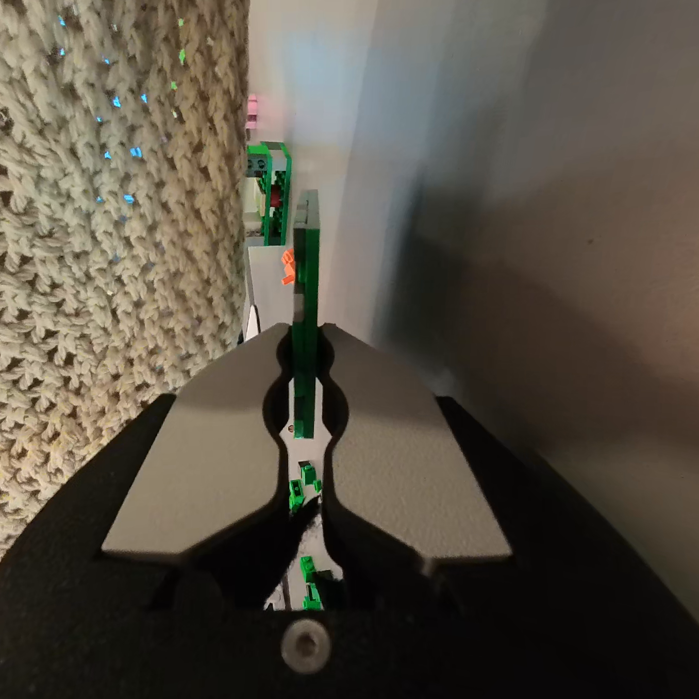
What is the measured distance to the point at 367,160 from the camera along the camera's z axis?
163 millimetres

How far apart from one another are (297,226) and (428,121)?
2.00 inches

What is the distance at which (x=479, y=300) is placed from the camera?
10.8 centimetres

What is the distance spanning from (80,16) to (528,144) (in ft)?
0.292

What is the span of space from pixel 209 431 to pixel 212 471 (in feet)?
0.036

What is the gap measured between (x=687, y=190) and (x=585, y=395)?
0.035m

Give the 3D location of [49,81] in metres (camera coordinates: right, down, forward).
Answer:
(-0.057, -0.051, 0.073)

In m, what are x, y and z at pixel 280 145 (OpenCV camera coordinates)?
(-0.051, -0.141, 0.287)

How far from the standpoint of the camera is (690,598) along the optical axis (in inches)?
2.66

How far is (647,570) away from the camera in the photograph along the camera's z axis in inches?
2.85

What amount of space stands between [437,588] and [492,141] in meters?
0.092

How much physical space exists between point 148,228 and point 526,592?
102mm

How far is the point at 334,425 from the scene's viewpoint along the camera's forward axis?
0.104 metres

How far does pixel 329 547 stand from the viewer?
0.075m

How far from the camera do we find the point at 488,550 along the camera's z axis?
0.067m

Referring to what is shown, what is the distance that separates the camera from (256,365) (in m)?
0.103

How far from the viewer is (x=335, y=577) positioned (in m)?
0.234

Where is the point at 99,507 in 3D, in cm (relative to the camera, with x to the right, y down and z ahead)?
(-4.3, 2.7, 6.5)
